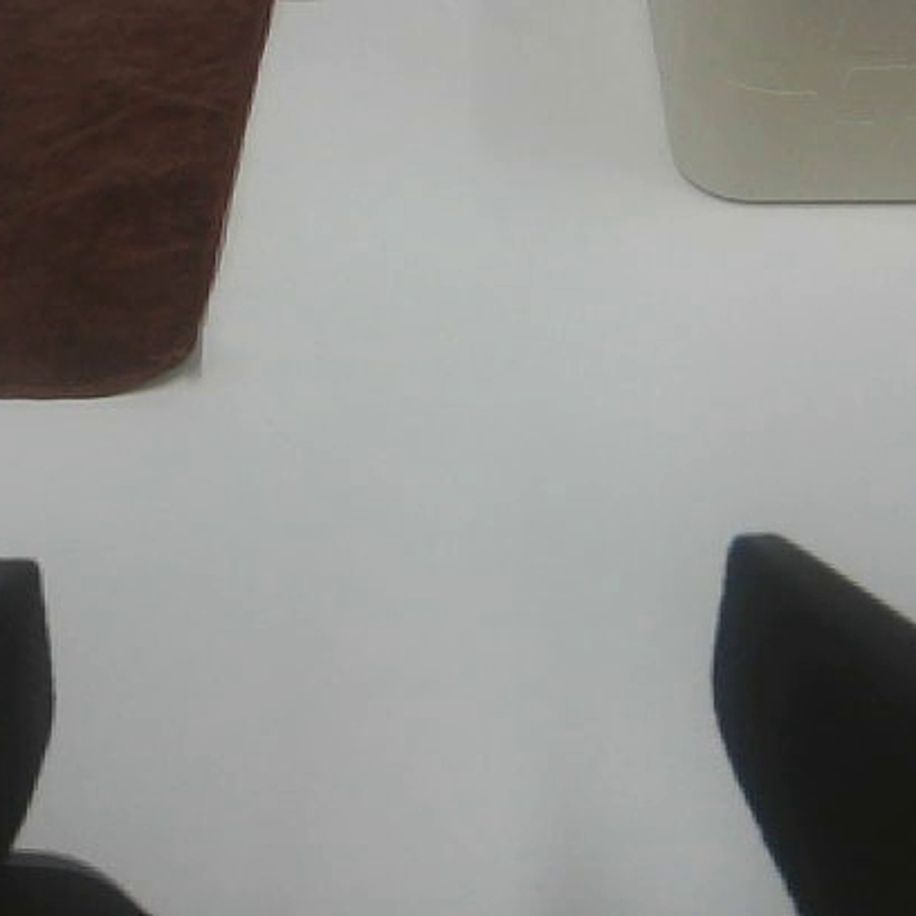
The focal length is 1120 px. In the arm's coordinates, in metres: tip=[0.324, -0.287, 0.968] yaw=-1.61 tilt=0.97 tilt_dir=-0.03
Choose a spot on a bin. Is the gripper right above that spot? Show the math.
Bin: pixel (863, 19)
Spot straight below the gripper: below the picture
Gap right in the picture: about 0.170 m
Gap up in the picture: about 0.263 m
Picture right, in the arm's axes = (cos(yaw), sin(yaw)) = (cos(-1.61), sin(-1.61)) = (-0.039, -0.999)
Picture up, in the arm's axes = (-sin(yaw), cos(yaw)) = (0.999, -0.039)
Move = gap right * picture right + gap up * picture up = 0.170 * (-0.039, -0.999) + 0.263 * (0.999, -0.039) = (0.256, -0.180) m
New position = tip + move = (0.324, -0.287) + (0.256, -0.180) = (0.580, -0.467) m
Distance to move = sqrt(0.256^2 + (-0.180)^2) = 0.313 m
Lined up (within 0.02 m)? 0.313 >= 0.02, so no
